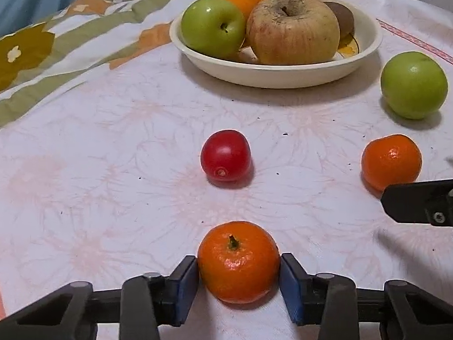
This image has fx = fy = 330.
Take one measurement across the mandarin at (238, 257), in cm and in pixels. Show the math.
True span ≈ 3.8 cm
Edges: (238, 221), (238, 305)
Span in the image = 305 - 221 = 84 px
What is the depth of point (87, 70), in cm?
64.5
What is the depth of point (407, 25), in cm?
34.3
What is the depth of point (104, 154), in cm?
22.8
